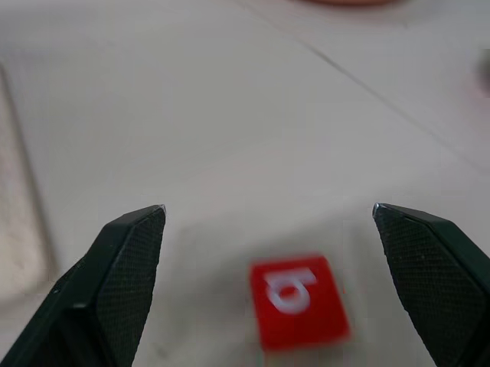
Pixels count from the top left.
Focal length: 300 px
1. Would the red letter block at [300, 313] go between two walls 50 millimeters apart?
Yes.
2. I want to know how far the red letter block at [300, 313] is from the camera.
10.1 centimeters.
